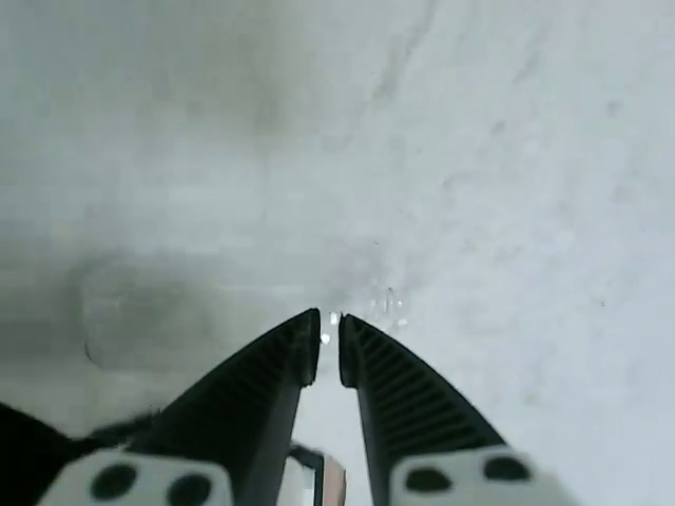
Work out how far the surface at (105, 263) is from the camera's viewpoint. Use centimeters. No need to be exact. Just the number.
19
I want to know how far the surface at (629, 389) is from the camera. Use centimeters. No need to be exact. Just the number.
23
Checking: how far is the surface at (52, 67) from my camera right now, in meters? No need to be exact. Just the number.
0.17
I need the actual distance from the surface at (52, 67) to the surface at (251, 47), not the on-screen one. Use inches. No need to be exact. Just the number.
3
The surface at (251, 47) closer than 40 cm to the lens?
yes
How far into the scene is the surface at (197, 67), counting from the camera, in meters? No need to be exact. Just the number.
0.17
